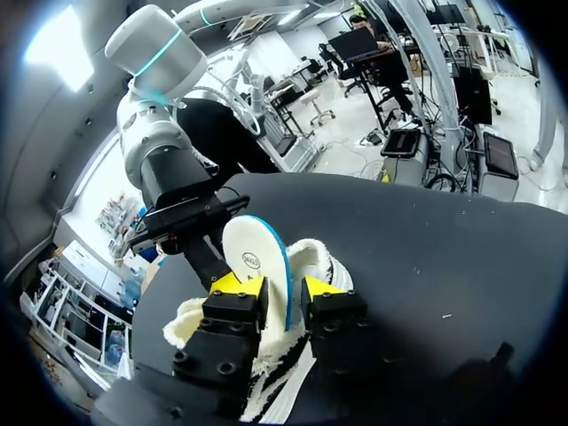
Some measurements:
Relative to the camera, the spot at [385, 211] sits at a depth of 18.9 cm.
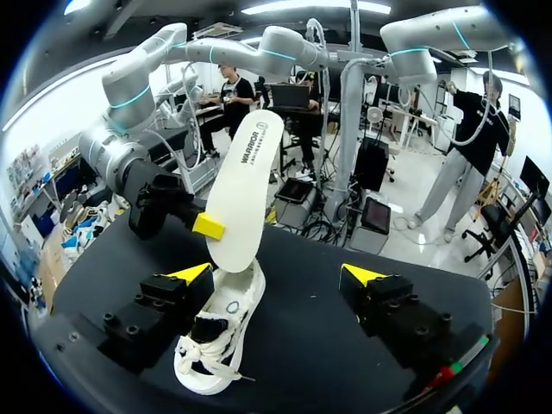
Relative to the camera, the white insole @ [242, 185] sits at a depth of 24.0 cm.
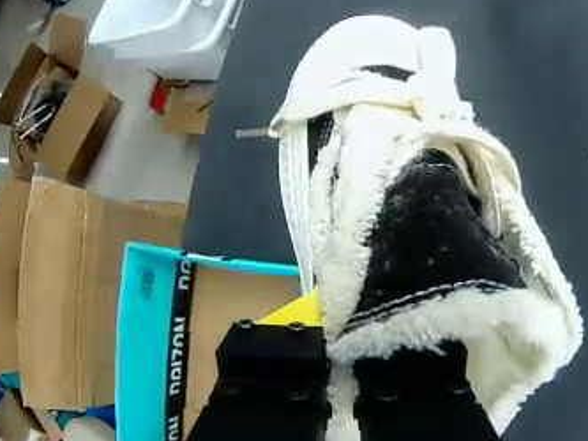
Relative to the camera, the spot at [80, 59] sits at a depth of 139.4 cm.
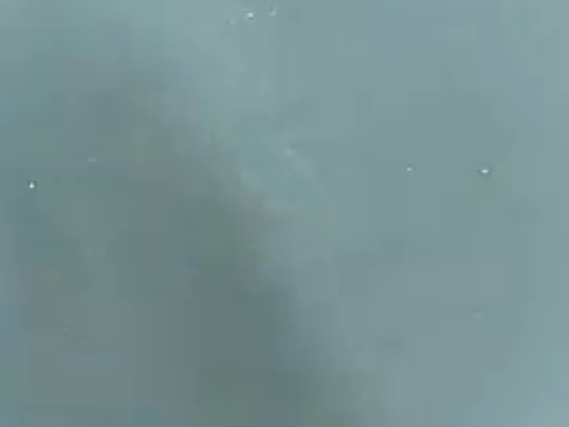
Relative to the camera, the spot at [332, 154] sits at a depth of 25.5 cm.
